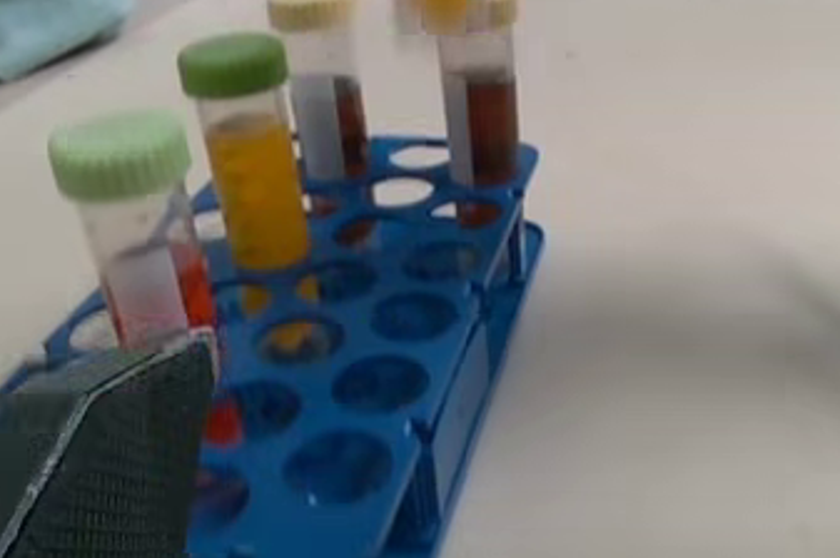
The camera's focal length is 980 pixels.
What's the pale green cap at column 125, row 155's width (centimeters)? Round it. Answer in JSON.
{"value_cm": 3}
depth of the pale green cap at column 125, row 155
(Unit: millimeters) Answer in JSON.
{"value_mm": 239}
